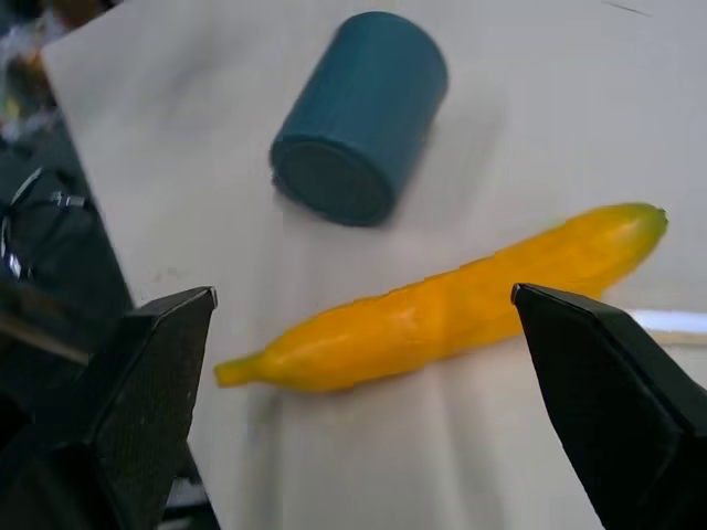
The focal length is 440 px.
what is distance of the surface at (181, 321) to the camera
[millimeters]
About 82 mm

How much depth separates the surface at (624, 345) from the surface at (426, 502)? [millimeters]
About 91 mm

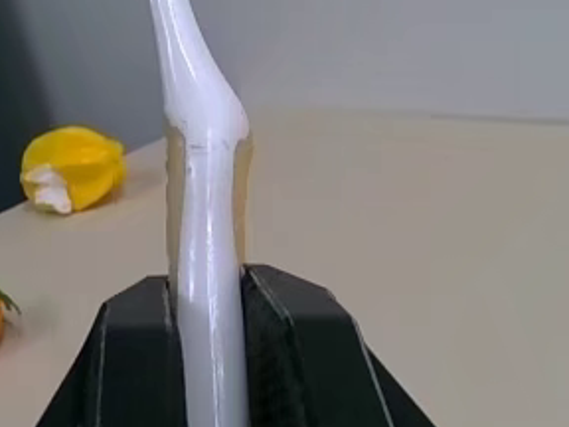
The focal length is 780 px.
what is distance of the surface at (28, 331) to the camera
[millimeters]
About 455 mm

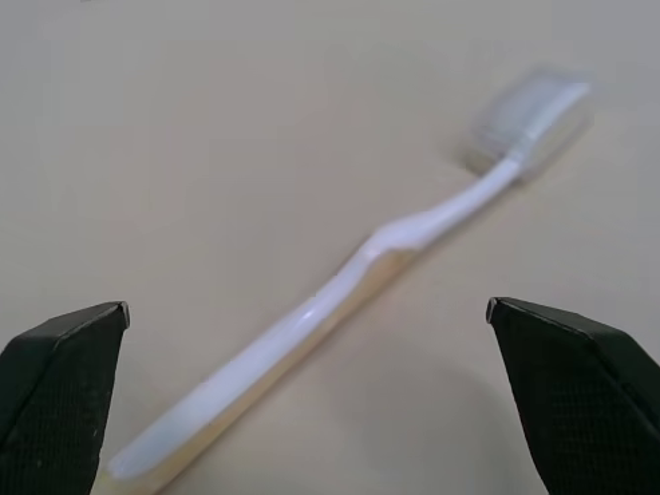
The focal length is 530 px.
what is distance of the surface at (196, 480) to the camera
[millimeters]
About 103 mm

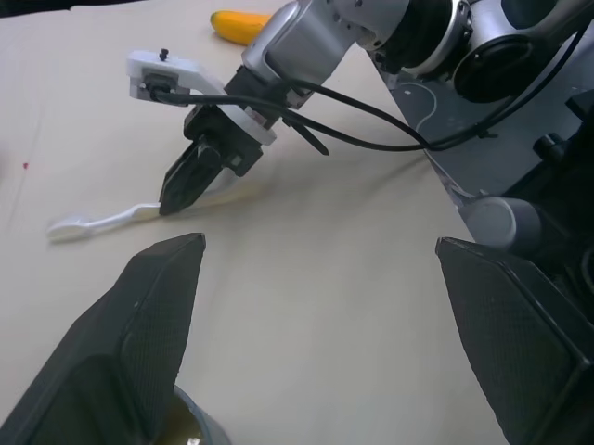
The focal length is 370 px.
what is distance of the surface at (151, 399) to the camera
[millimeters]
About 67 mm

